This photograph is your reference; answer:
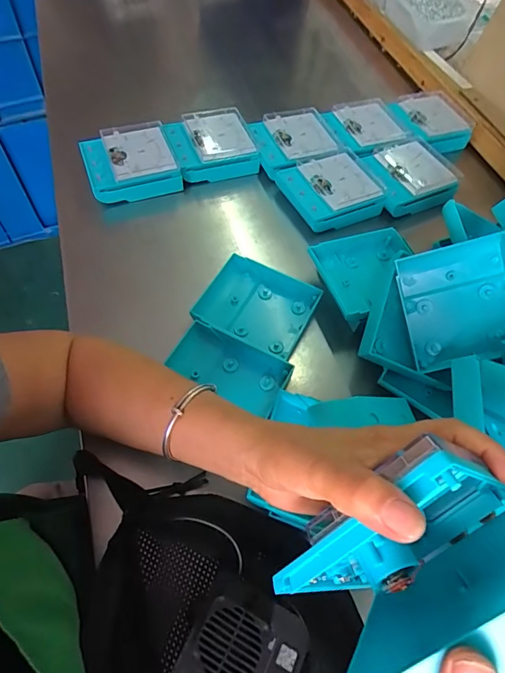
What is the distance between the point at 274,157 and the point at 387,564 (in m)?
0.521

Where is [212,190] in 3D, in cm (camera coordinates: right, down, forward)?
(-5.8, -20.8, 58.5)

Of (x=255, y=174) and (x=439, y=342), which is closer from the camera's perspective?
(x=439, y=342)

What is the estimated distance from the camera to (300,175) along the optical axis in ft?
1.790

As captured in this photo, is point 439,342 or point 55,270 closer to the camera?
point 439,342

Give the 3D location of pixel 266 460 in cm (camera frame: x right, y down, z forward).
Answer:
(0.8, 7.1, 23.6)

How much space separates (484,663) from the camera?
14.9 cm

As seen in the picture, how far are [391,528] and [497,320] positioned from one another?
30.1 cm

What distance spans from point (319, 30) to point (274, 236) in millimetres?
915

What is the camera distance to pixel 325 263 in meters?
0.480

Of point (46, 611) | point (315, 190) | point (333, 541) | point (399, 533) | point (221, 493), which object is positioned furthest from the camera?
point (315, 190)

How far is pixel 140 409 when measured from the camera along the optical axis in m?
0.301

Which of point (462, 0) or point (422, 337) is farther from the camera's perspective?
point (462, 0)

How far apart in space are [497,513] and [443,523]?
0.031 m

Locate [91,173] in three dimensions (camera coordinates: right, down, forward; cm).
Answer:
(-20.1, -20.3, 51.2)

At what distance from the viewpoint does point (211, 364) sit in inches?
16.70

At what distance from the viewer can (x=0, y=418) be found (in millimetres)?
271

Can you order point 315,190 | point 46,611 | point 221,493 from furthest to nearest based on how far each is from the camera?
1. point 315,190
2. point 221,493
3. point 46,611

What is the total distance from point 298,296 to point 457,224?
18.8 cm

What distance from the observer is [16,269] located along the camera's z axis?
1475 mm

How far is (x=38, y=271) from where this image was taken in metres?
1.454

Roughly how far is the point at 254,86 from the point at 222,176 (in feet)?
1.271

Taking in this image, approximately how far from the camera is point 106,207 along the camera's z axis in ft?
1.764
